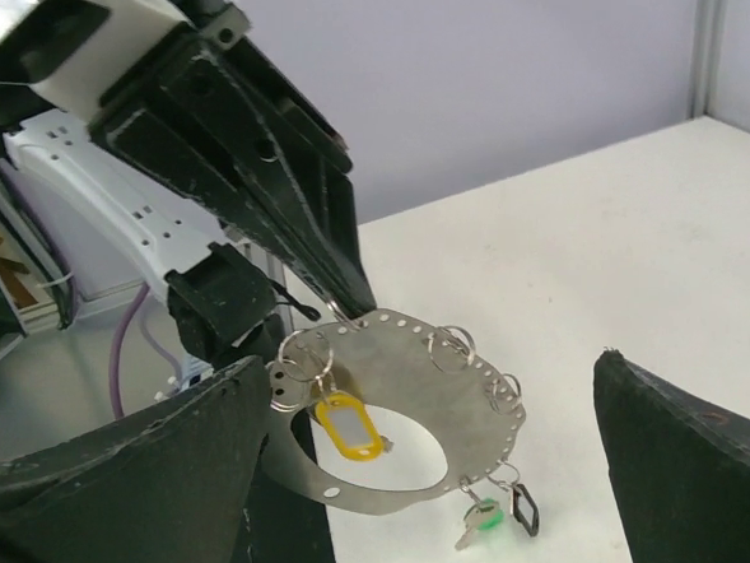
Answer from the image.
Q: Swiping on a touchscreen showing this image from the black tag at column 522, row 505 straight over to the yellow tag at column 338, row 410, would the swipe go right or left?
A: Left
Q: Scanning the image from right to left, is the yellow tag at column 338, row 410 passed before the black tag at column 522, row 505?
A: No
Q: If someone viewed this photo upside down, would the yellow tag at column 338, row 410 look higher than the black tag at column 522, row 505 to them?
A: No
